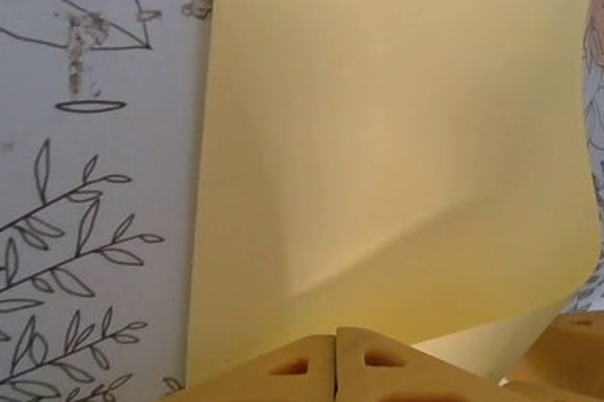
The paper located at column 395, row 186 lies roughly 3 centimeters from the fingertips.
